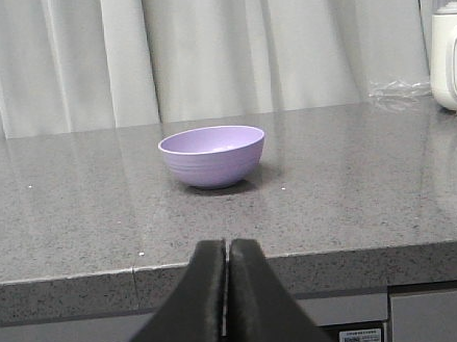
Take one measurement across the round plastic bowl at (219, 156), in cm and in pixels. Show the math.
True span ≈ 11.4 cm
Edge pixels: (165, 162), (260, 153)
Span in pixels = √((260 − 165)² + (162 − 153)²) = 95 px
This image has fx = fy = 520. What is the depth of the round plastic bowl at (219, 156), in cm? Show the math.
Depth = focal length × true span ÷ span in pixels = 520 × 11.4 ÷ 95 = 62.4 cm
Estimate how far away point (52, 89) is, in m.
1.084
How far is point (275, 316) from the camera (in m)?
0.084
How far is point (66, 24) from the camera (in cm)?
103.0
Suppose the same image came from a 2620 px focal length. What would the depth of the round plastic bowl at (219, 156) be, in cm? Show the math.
Depth = focal length × true span ÷ span in pixels = 2620 × 11.4 ÷ 95 = 314.4 cm
